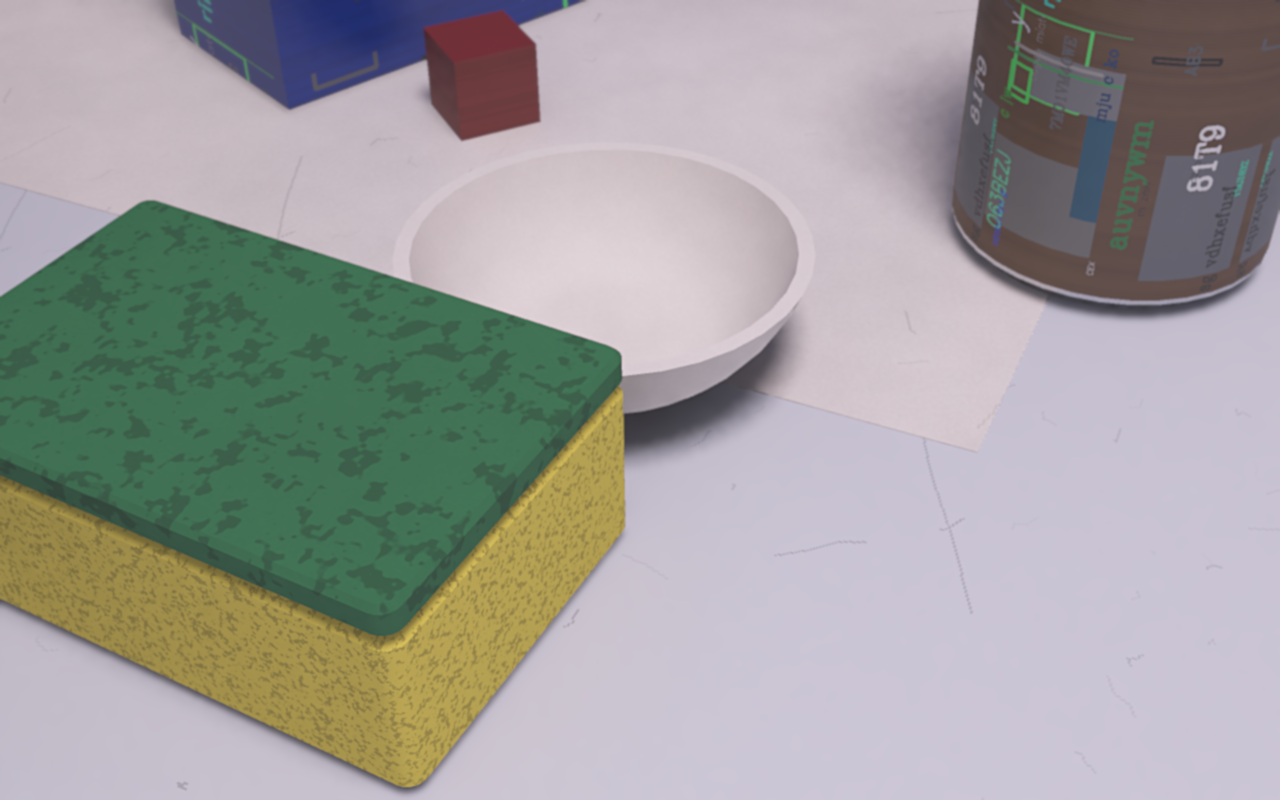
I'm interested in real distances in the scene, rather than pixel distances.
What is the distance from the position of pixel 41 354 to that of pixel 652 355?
0.362 ft

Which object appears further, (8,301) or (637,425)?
(637,425)

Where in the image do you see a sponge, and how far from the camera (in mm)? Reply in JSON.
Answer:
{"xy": [299, 479], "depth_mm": 220}

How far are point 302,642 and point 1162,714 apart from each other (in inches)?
5.01

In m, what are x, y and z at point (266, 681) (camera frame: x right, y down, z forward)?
(-0.054, 0.041, 0.225)

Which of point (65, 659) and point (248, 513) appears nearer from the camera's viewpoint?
point (248, 513)

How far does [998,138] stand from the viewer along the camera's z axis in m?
0.31

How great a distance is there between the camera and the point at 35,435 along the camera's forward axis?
0.750 ft

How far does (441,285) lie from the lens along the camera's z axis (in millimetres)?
299

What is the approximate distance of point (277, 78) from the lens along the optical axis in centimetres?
38.0

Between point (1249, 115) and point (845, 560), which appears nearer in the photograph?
point (845, 560)

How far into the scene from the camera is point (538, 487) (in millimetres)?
230

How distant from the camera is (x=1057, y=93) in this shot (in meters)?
0.29

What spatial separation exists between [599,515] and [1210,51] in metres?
0.14

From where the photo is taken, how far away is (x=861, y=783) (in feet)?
0.74

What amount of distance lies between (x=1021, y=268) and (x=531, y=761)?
0.15 m

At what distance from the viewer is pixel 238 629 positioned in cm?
22.1

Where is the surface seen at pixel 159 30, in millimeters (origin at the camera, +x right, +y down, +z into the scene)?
(-129, -99, 420)
